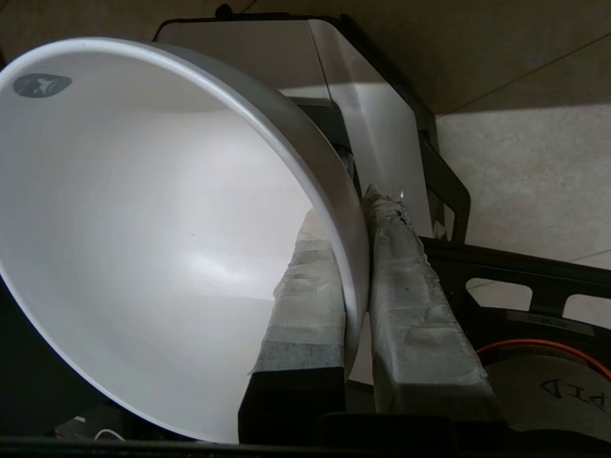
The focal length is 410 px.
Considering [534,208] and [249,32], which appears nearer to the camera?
[249,32]

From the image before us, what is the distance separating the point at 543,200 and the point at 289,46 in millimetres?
485

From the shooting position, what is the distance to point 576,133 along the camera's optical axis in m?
0.60

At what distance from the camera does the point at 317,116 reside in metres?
0.50

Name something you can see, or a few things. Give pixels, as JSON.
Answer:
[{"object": "dish", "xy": [151, 242]}]

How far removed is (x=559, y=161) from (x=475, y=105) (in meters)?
0.16

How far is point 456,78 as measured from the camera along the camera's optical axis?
0.64 metres

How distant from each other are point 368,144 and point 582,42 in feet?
1.18

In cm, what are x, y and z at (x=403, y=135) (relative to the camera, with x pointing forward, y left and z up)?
(49.0, -11.9, 11.3)

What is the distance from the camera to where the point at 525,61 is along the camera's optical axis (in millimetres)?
593

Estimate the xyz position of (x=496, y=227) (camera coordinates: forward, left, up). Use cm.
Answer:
(71.6, -34.2, 0.3)

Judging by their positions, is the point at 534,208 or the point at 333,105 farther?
the point at 534,208

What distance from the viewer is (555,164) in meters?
0.64

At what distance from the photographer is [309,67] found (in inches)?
19.03

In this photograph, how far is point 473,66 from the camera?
0.62m

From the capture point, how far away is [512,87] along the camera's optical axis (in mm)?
613

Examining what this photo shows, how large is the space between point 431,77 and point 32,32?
0.89 meters
